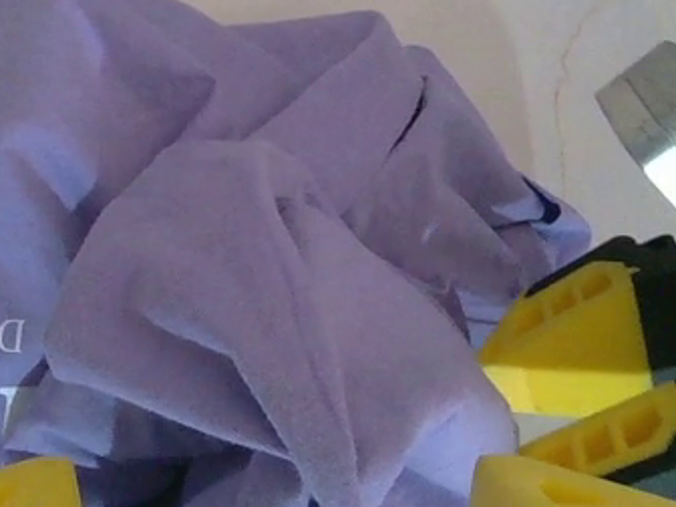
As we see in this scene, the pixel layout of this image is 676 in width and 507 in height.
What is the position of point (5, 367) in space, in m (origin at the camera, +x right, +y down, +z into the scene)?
(-0.089, 0.030, 0.206)

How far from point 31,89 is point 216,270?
86mm

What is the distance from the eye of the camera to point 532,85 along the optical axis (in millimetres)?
435

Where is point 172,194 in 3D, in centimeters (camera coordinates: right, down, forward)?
(-4.1, -1.5, 19.0)

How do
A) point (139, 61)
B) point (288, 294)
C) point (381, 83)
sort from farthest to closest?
point (381, 83)
point (139, 61)
point (288, 294)

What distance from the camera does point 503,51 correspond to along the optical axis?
43.0cm

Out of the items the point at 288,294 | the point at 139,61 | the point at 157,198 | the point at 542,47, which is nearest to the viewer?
the point at 288,294

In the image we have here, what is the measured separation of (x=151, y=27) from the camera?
241mm

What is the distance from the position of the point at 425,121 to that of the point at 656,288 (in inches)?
3.82

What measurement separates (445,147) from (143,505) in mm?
162

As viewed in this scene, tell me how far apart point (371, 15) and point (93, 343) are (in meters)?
0.190

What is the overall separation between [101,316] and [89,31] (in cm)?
10.3

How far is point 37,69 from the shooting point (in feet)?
0.703

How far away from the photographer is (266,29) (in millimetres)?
312

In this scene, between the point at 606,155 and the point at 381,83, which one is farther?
the point at 606,155

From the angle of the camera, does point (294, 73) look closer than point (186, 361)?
No

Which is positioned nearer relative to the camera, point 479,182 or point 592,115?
point 479,182

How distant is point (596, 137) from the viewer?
450 millimetres

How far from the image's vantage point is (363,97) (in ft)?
0.905

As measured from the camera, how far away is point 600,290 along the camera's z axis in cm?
25.1

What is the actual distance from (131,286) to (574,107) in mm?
338

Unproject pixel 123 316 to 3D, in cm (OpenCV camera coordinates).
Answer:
(-4.7, 1.4, 17.1)

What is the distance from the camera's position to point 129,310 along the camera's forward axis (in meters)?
0.171
